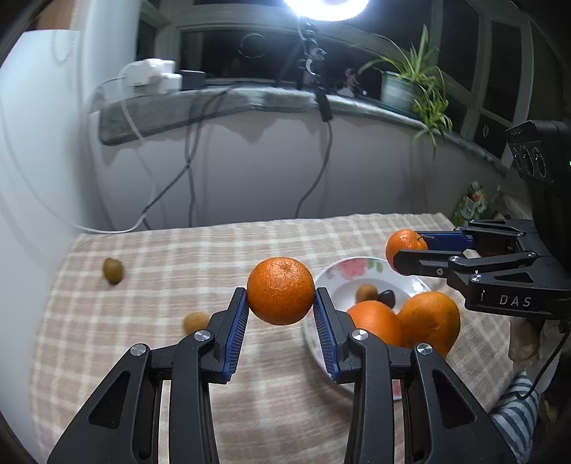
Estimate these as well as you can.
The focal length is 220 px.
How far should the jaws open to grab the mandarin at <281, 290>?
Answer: 35 millimeters
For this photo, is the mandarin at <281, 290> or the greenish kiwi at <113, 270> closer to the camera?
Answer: the mandarin
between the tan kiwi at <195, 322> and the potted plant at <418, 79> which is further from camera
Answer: the potted plant
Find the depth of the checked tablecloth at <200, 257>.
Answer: 276 millimeters
